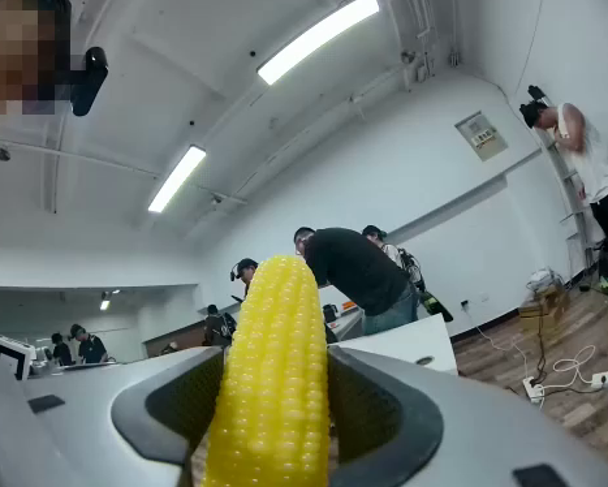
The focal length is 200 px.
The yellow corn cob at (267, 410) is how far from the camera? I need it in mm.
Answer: About 63 mm.
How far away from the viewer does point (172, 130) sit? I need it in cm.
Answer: About 193.4 cm.
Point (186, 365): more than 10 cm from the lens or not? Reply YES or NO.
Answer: NO.
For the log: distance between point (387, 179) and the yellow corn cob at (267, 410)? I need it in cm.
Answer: About 269.2 cm.
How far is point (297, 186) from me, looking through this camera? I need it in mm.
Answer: About 2962 mm.
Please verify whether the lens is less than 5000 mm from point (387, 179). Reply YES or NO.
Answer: YES.
